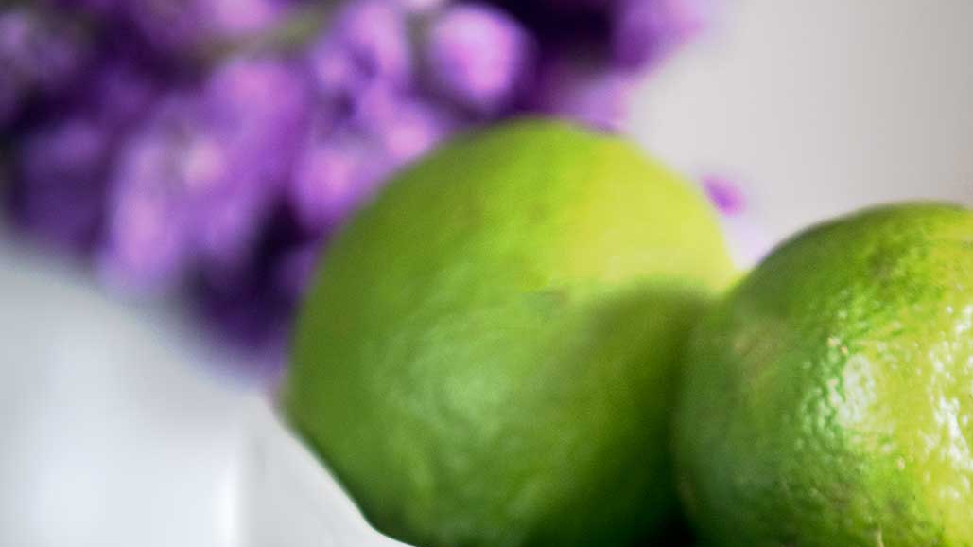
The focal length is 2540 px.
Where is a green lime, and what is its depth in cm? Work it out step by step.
Position in the image: (512, 345)
Endpoints: (425, 545), (601, 135)
Apparent span = √((601 - 425)² + (545 - 135)²) = 446 px
True span ≈ 5.2 cm
Distance from the camera = focal length × true span / apparent span = 2540 × 5.2 / 446 = 29.6 cm
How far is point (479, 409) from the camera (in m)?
0.291
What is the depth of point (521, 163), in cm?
30.4
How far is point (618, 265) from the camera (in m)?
0.297
